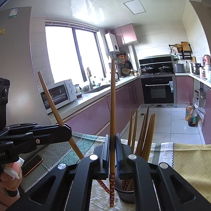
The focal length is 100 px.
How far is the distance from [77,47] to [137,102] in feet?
5.953

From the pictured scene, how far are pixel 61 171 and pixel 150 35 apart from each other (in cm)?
310.1

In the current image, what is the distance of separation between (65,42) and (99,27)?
1155 mm

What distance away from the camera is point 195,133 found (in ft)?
3.522

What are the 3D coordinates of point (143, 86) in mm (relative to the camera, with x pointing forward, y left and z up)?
(2285, -887, 458)

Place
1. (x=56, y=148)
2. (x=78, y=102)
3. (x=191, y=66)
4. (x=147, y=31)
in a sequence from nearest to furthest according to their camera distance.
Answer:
(x=56, y=148) < (x=78, y=102) < (x=191, y=66) < (x=147, y=31)

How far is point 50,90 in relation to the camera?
2.849 ft

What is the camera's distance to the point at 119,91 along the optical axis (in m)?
1.560

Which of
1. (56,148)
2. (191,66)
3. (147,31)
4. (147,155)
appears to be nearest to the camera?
(147,155)

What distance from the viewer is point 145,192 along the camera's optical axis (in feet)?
0.127

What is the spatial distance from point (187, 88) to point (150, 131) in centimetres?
233.0

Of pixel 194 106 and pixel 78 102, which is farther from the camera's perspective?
pixel 194 106

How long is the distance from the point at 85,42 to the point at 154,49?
1779 mm

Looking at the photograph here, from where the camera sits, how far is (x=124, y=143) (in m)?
0.390

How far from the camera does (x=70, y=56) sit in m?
1.618

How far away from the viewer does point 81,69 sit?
183.5 centimetres

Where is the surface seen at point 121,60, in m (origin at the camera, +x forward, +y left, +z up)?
(2.639, -0.423, 1.285)

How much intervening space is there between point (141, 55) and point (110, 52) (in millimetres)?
900

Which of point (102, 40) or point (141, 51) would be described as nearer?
point (102, 40)

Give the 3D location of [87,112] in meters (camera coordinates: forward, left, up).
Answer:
(0.982, 0.177, -0.069)

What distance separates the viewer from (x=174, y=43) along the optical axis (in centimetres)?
183.8

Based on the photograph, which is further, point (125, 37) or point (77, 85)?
point (125, 37)

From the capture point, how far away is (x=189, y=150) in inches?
9.16
